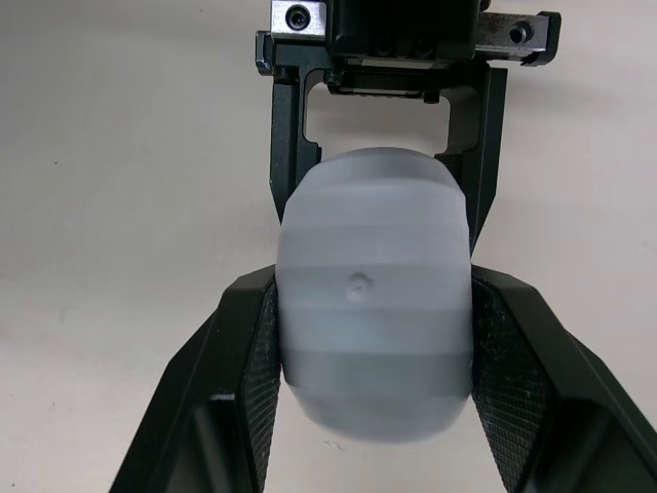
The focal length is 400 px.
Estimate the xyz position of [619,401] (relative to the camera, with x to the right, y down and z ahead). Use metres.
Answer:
(0.043, 0.023, 0.058)

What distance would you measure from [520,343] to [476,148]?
0.074 metres

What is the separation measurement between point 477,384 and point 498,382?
1.1 centimetres

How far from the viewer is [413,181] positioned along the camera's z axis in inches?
3.36

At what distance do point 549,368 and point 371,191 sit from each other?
0.046m

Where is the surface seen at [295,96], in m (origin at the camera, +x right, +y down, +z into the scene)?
(-0.011, -0.045, 0.119)

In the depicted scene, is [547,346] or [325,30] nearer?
[547,346]

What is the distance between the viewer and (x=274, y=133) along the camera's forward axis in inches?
4.72

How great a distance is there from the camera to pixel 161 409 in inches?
2.35

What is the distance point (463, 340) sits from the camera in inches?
3.16

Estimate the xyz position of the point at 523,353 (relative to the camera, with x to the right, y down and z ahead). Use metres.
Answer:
(0.031, 0.017, 0.064)

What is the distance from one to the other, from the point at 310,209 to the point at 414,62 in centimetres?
5.3

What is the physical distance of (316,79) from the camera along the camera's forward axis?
0.407 ft

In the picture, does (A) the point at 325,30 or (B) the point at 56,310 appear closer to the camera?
(A) the point at 325,30

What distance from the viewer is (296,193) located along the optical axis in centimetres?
9.6

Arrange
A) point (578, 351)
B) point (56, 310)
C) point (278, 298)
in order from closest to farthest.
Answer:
1. point (578, 351)
2. point (278, 298)
3. point (56, 310)

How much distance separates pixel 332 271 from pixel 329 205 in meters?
0.015

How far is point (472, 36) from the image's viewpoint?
10.0 centimetres

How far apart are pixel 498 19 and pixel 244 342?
10.8 centimetres

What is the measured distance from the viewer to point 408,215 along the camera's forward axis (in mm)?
81

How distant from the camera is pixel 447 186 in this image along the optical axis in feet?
0.291

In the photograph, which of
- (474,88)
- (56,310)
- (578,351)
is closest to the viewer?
(578,351)
